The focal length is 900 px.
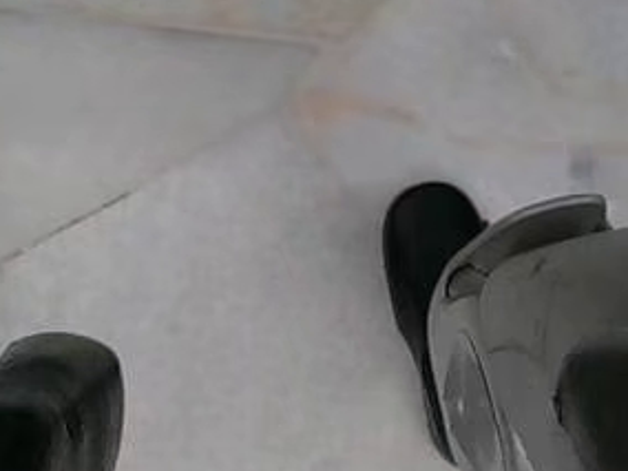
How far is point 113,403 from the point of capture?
0.098m

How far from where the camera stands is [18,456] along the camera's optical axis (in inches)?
2.65

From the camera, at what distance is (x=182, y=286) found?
0.620m

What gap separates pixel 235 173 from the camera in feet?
2.023

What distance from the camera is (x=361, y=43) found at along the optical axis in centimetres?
61.1

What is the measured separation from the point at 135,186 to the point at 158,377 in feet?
0.440

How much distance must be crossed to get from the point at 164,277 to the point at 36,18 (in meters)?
0.196

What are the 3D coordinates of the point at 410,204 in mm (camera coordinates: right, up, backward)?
(64, 19, -604)

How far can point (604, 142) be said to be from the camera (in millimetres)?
608

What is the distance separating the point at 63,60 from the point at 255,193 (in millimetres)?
160

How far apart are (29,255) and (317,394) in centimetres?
22.4

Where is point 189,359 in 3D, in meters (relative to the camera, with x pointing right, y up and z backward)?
(-0.088, -0.088, -0.622)

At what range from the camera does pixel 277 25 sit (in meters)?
0.612

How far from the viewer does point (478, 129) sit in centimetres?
61.0

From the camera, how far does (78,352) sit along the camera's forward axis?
0.305 feet

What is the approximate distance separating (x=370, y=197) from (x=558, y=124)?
13.4 cm

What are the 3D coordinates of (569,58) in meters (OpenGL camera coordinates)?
(0.168, 0.115, -0.607)

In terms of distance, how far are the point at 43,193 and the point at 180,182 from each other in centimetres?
9.7
